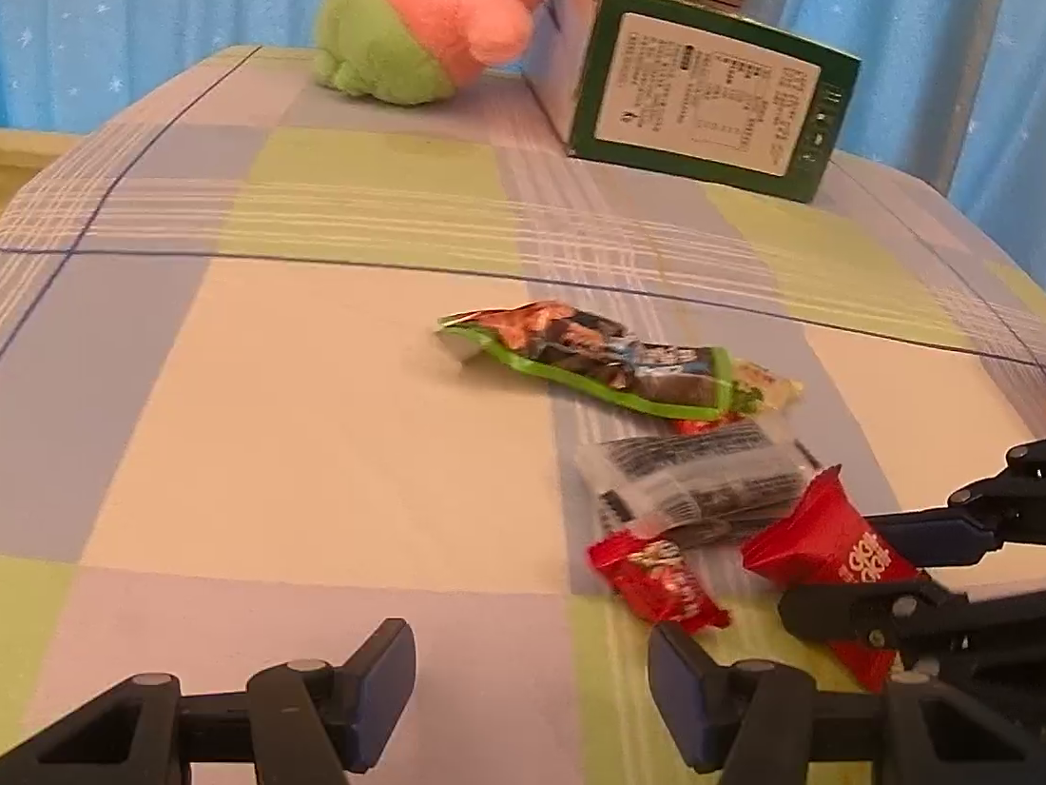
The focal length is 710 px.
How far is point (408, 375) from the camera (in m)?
0.258
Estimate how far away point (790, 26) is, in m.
0.681
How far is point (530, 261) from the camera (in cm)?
33.3
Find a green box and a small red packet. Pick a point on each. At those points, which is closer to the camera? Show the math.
Green box: pixel (640, 75), depth ≈ 41.6 cm
Small red packet: pixel (650, 574), depth ≈ 19.2 cm
Comparison: 19.2 < 41.6
Closer: small red packet
